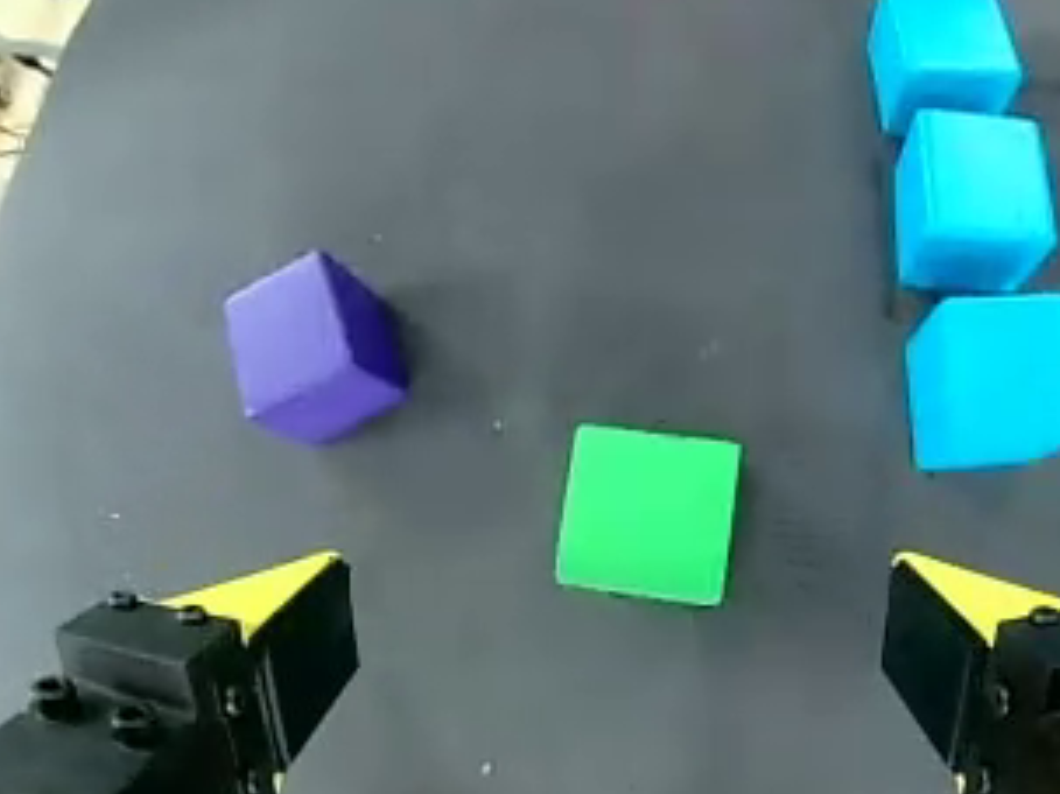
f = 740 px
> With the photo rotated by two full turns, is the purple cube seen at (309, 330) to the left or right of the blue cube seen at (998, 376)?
left
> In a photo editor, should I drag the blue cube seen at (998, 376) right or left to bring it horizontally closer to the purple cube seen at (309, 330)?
left
